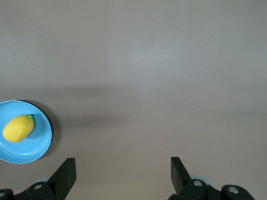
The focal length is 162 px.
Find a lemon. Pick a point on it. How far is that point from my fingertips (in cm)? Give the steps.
Where the fingertips would meet: pixel (123, 159), depth ≈ 16.4 cm
Lemon: pixel (18, 128), depth ≈ 44.4 cm
Ahead = object depth − fingertip depth = 44.4 − 16.4 = 28.0 cm
Right of the fingertips ≈ -31.2 cm
Down from the fingertips ≈ 1.8 cm
Total distance = √(ahead² + right² + down²) = √(28.0² + (-31.2)² + 1.8²) = 42.0 cm
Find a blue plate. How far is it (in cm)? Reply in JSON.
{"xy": [40, 144], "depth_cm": 50.6}
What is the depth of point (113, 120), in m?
0.51
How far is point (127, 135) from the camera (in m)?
0.52
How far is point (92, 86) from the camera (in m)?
0.49
